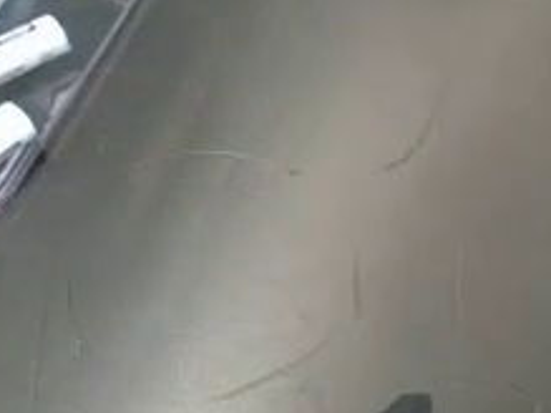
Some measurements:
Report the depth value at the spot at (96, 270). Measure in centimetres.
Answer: 22.3 cm
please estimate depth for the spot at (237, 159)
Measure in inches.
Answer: 9.4 in
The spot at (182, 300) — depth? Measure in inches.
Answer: 8.6 in
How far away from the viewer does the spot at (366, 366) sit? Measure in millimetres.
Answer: 207 mm
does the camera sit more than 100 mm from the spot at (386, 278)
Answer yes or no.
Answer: yes
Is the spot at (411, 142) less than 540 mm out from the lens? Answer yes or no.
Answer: yes
